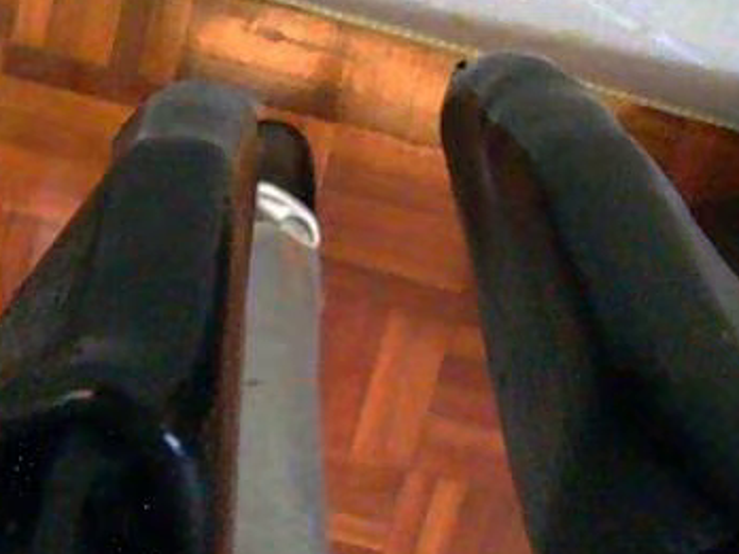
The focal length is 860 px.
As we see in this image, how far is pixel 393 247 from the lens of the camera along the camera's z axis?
0.68m

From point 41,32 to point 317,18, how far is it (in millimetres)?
206

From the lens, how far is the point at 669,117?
65.0 centimetres

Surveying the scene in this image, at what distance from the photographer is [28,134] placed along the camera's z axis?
2.101ft

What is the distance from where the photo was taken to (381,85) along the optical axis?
64.1cm

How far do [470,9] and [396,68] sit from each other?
205 millimetres

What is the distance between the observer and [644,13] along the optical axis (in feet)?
1.11

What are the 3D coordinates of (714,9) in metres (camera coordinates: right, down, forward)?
(0.122, -0.095, 0.300)

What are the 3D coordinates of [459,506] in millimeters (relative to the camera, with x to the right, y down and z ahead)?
(75, 190, 743)

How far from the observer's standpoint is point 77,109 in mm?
637

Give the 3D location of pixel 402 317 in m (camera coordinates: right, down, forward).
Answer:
(0.025, 0.031, 0.693)

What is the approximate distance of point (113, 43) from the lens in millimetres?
625

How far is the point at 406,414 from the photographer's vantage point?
719 mm

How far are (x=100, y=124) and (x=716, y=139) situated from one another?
46.6 centimetres

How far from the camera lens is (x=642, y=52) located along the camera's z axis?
0.42 metres
